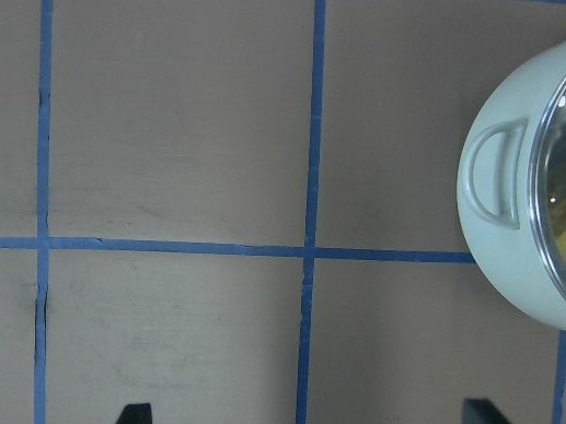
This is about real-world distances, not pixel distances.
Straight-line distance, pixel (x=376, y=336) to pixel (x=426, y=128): nineteen centimetres.
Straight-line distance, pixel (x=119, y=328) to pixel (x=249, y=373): twelve centimetres.
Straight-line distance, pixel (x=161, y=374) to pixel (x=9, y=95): twenty-eight centimetres.
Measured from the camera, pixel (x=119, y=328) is forty-five centimetres away.
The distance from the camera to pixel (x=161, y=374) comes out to forty-six centimetres.
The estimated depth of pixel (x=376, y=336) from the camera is forty-six centimetres.
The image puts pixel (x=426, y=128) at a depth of forty-six centimetres.
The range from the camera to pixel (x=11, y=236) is forty-five centimetres.
